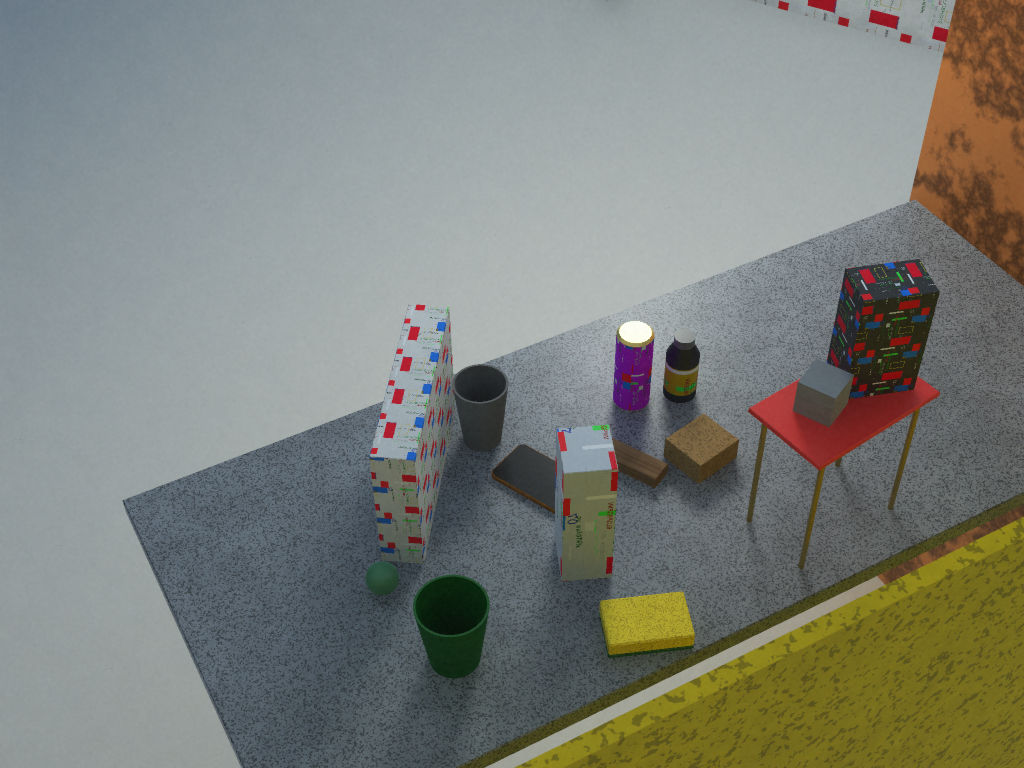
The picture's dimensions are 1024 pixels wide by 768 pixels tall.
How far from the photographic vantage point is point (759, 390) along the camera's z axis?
204.6 cm

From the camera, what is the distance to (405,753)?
1.625 metres

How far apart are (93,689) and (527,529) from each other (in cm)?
127.1

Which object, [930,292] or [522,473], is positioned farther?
[522,473]

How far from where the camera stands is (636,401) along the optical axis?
2.000 metres

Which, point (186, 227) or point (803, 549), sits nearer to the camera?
point (803, 549)

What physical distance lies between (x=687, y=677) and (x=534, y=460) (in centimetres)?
97.0

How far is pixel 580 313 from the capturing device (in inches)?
137.84

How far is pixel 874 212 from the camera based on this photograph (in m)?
3.780

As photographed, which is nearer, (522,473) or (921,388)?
(921,388)

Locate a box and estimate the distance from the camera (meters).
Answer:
[883,326], 1.645 meters

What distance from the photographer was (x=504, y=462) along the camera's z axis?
1.939m

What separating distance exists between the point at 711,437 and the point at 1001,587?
0.584 metres

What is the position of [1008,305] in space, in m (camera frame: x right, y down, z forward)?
(0.773, -0.122, 2.173)

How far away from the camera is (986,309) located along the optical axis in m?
2.167

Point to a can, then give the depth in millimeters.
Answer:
[633,365], 1950 millimeters

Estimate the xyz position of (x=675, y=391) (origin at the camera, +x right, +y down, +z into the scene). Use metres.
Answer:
(0.236, 0.011, 2.015)

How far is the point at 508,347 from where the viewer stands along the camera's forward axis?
3.415 meters

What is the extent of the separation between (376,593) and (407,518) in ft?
0.344
